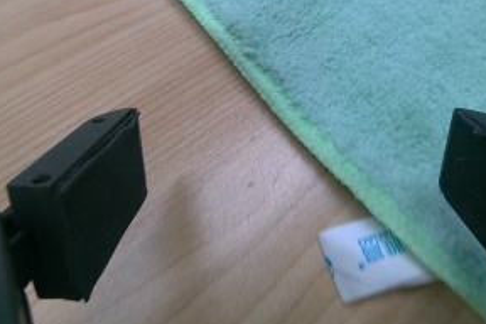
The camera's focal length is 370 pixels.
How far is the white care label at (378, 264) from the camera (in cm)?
10.1
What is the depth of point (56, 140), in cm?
12.7
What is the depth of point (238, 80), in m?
0.135
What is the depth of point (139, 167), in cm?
9.3
